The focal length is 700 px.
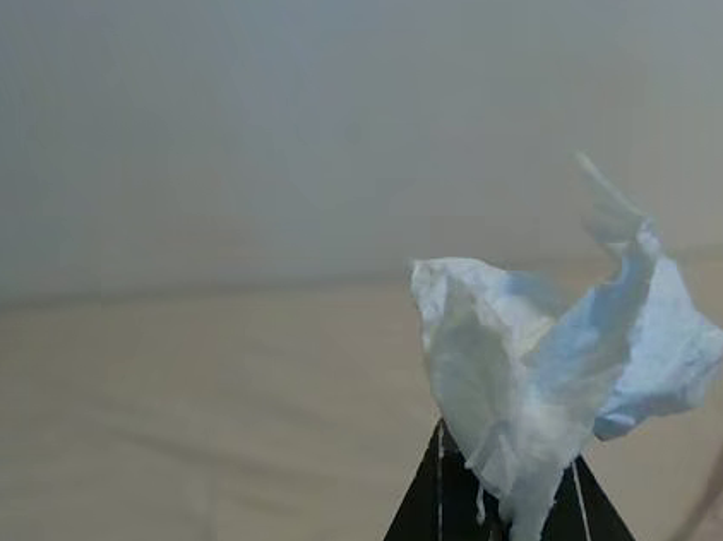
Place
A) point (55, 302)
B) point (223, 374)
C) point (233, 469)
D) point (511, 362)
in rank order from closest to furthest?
1. point (511, 362)
2. point (233, 469)
3. point (223, 374)
4. point (55, 302)

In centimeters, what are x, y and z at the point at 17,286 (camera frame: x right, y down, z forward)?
(-41.2, 2.1, 89.8)

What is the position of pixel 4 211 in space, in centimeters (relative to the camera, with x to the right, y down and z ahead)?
(-41.1, -6.8, 86.7)

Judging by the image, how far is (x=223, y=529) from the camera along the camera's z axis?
1.805 feet

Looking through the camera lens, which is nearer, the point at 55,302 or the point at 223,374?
the point at 223,374

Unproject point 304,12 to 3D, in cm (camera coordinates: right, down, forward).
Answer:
(-6.2, -28.5, 80.2)

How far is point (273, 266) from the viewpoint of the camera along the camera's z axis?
35.43 inches

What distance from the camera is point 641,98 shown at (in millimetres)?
830

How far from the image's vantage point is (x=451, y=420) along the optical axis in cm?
8.7

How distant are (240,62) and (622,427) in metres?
0.791

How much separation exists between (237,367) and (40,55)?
1.374ft

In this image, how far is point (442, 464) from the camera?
0.268ft

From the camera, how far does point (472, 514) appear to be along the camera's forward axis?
0.074 m

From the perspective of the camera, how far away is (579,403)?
0.077 m

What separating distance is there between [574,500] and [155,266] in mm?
862

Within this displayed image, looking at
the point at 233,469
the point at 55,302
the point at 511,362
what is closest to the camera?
the point at 511,362

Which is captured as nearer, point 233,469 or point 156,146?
point 233,469

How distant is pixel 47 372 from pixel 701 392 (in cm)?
80.0

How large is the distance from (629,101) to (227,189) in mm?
494

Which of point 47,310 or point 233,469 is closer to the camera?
point 233,469

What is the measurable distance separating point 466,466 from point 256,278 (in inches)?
32.97

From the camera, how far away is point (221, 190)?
2.817 feet

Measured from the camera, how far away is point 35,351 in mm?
819
